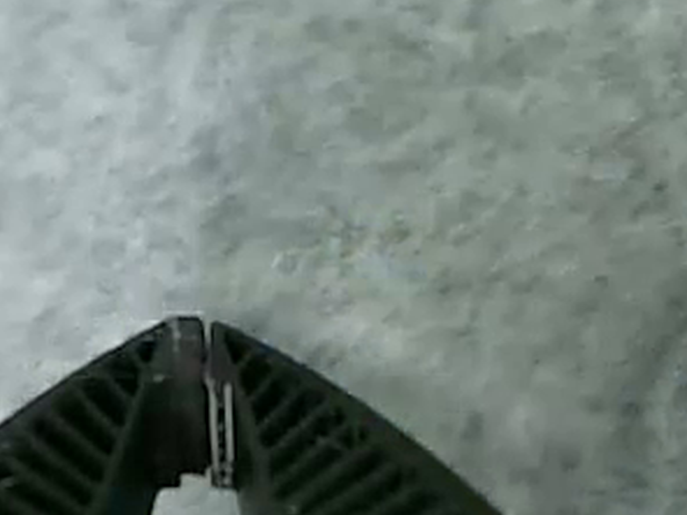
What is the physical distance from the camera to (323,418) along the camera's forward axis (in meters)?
0.11

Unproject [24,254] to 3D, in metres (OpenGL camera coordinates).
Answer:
(-0.038, 0.000, -0.123)

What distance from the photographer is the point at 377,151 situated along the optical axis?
0.411 ft

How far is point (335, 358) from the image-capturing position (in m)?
0.13

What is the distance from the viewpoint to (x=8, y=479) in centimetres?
9.8

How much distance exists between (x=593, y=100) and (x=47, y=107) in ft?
0.21

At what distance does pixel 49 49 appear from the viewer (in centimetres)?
11.5

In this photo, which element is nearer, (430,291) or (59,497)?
(59,497)

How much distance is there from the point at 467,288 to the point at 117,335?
0.04 m

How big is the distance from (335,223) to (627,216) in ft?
0.12

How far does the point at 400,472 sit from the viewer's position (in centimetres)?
10.2

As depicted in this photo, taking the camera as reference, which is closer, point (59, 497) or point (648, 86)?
point (59, 497)

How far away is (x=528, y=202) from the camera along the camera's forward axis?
0.13 metres

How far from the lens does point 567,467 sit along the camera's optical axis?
0.14 meters

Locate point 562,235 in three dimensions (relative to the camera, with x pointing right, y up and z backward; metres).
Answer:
(0.027, 0.003, -0.133)

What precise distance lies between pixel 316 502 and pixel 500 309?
0.05m

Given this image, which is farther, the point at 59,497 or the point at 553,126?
the point at 553,126

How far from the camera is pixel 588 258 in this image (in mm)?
134

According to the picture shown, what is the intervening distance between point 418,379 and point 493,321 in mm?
12

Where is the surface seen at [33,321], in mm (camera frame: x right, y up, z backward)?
(-38, -8, -127)

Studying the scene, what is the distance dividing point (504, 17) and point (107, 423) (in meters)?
0.06
